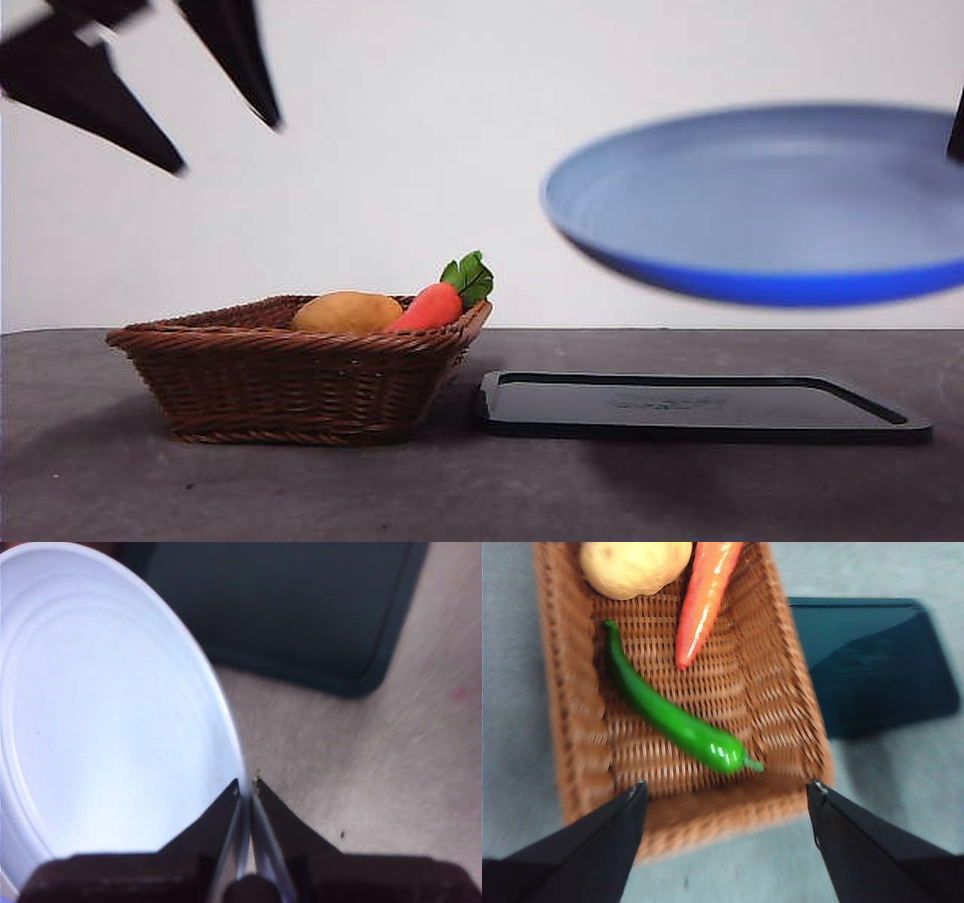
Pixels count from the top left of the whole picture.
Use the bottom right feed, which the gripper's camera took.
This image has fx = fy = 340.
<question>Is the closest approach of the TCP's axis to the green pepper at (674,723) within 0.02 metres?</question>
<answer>no</answer>
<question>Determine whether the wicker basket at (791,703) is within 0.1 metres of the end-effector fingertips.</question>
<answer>no</answer>
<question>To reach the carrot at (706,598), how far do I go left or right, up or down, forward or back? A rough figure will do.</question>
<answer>0.02 metres to the left, 0.07 metres up, 0.20 metres forward</answer>
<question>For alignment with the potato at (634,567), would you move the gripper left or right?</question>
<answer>left</answer>
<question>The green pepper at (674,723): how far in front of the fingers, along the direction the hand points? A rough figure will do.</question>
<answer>~0.13 metres</answer>
